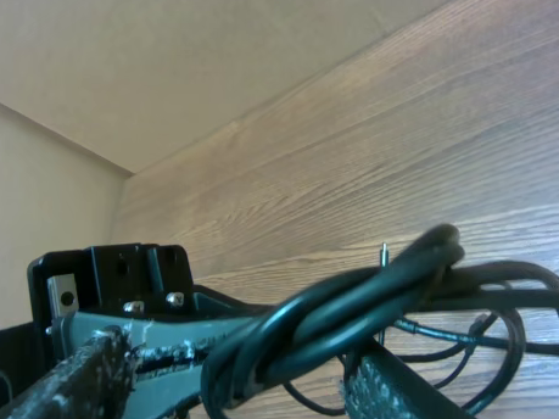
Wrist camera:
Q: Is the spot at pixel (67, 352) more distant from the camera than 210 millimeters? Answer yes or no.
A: no
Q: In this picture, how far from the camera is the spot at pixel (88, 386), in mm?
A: 64 millimeters
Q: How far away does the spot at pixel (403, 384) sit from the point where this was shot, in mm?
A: 69 millimeters
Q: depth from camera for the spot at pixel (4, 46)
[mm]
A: 783 millimeters
